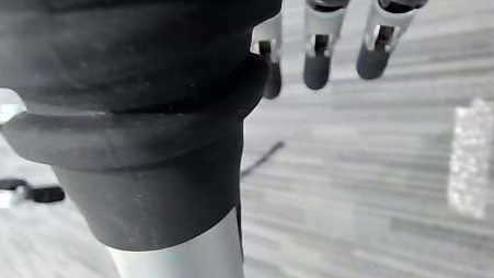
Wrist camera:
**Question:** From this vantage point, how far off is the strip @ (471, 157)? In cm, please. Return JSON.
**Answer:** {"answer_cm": 57.7}

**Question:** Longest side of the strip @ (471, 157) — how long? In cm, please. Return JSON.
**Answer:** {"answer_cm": 20.8}

